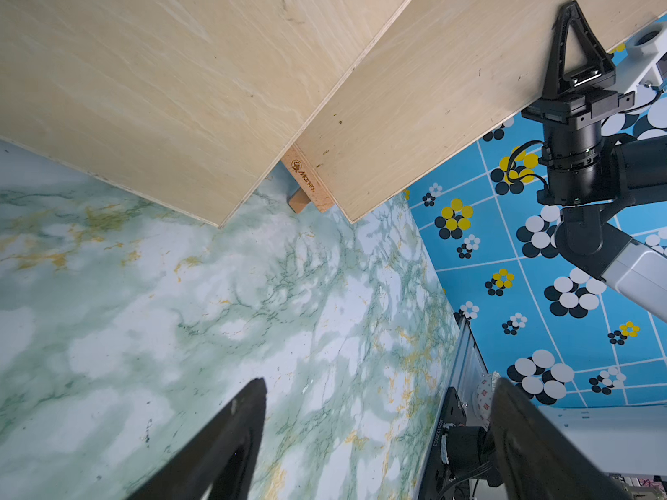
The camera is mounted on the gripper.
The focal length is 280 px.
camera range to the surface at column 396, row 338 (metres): 0.45
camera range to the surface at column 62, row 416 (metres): 0.18
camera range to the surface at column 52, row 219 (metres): 0.20
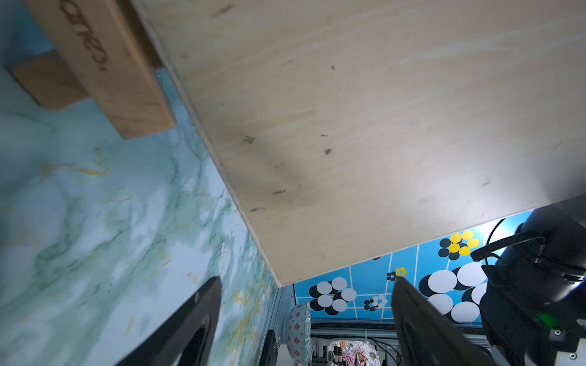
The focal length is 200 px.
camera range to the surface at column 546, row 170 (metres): 0.14
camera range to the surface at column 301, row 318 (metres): 0.46
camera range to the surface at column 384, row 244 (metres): 0.15
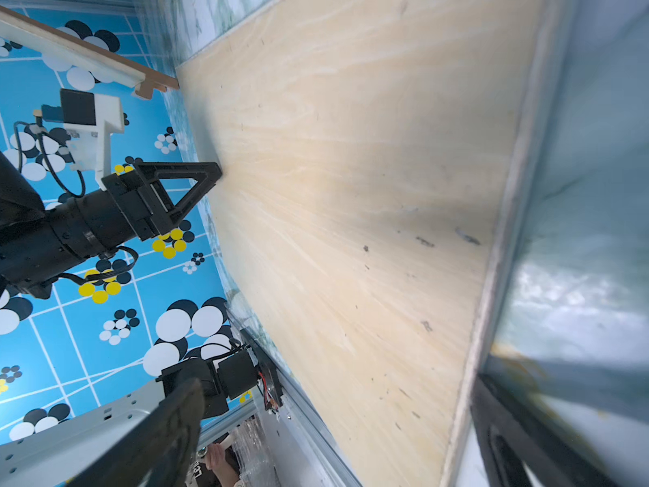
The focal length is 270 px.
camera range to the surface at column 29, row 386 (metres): 0.57
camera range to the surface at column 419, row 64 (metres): 0.08
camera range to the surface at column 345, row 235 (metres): 0.14
